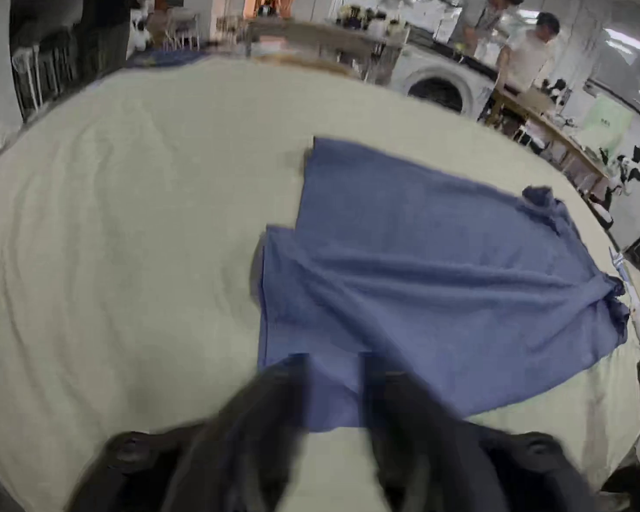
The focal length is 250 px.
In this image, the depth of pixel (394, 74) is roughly 1018 mm.
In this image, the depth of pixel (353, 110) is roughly 457 mm.
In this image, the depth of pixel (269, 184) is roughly 252 mm.
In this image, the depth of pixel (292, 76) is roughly 567 mm.
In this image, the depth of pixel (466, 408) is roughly 150 mm.
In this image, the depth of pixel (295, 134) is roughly 333 mm.
